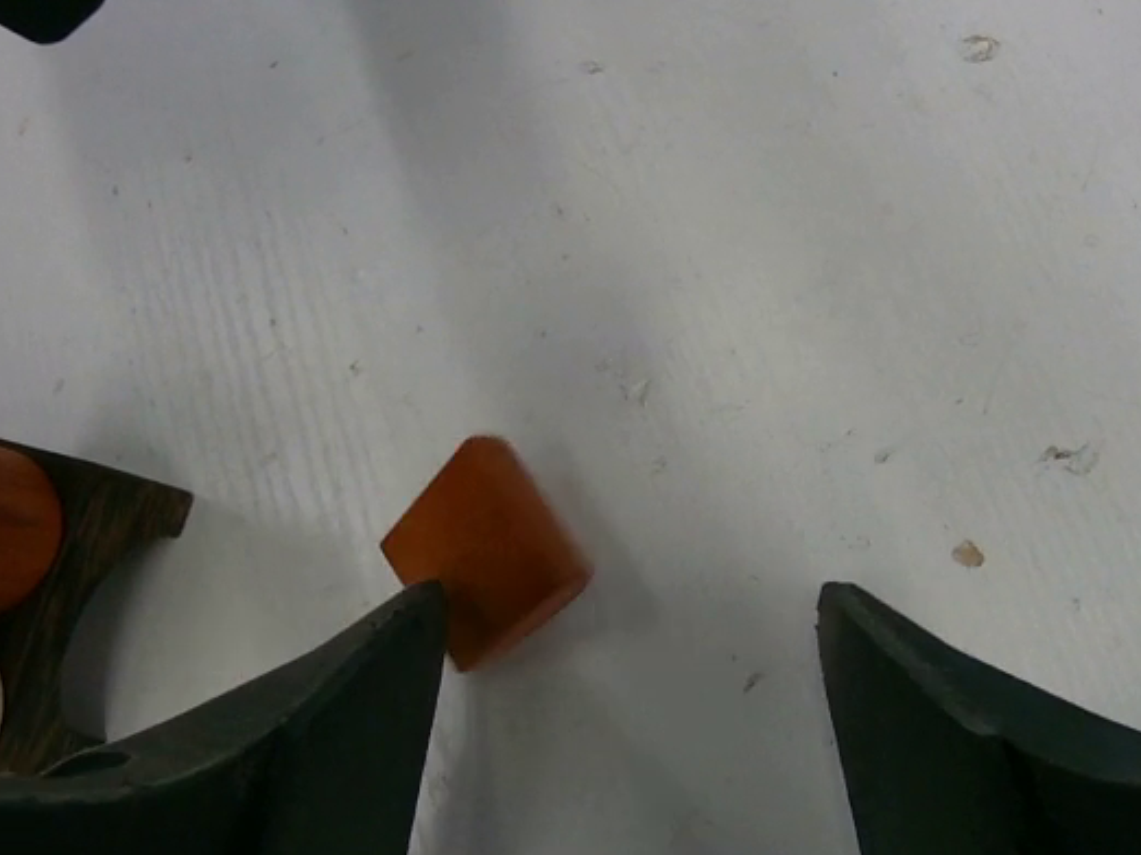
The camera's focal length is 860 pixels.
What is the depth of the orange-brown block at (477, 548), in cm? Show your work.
Physical span ≈ 3.2 cm
Edges: (433, 481), (532, 630)
Span in the image = √((532 - 433)² + (630 - 481)²) = 179 px
Depth = focal length · physical span / span in the image = 860 · 3.2 / 179 = 15.4 cm
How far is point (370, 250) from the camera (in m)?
0.180
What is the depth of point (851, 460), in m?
0.166
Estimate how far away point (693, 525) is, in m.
0.165
